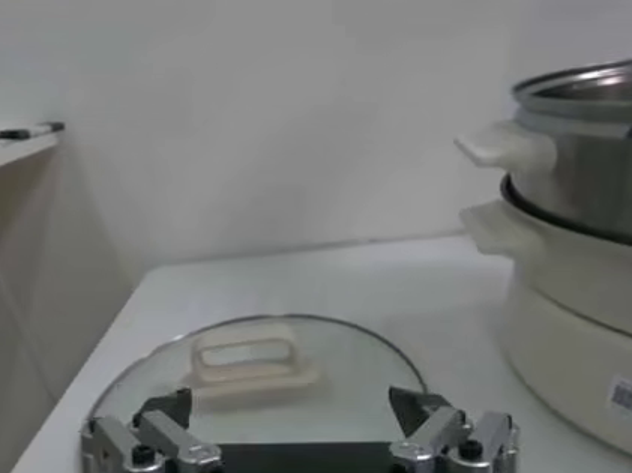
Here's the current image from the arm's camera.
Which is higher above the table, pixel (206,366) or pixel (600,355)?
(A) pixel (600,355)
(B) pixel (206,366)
A
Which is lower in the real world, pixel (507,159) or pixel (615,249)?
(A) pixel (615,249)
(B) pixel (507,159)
A
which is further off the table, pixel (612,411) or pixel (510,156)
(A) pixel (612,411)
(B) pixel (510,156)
B
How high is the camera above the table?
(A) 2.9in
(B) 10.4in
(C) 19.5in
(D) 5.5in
B
